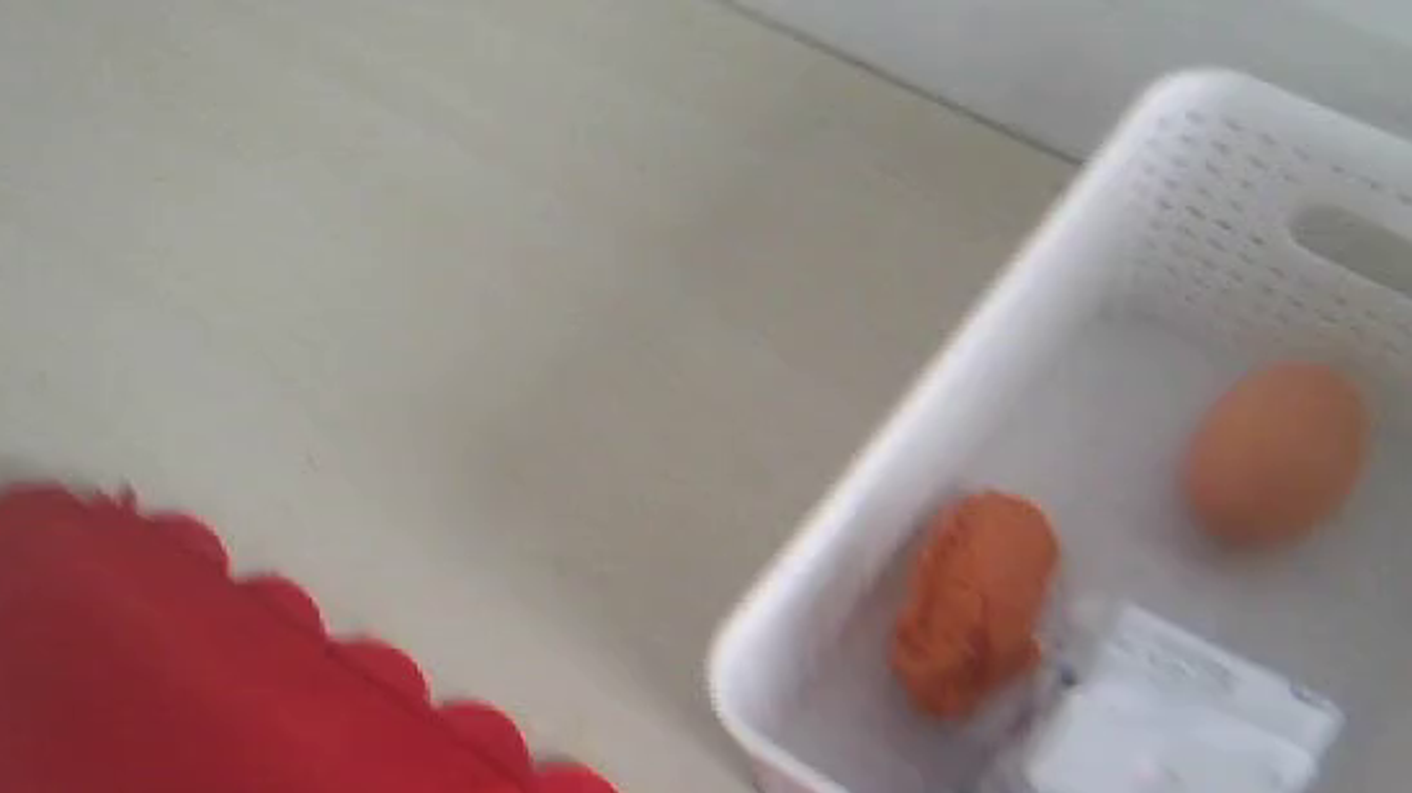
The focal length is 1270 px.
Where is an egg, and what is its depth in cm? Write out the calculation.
Position in the image: (1279, 451)
Edges: (1219, 398), (1334, 513)
Size in the image = sqrt((1334 - 1219)^2 + (513 - 398)^2) = 163 px
True size ≈ 4.3 cm
Depth = focal length * true size / size in the image = 1270 * 4.3 / 163 = 33.5 cm
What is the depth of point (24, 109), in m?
0.474
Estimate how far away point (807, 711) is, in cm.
35.0
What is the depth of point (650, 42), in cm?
46.7
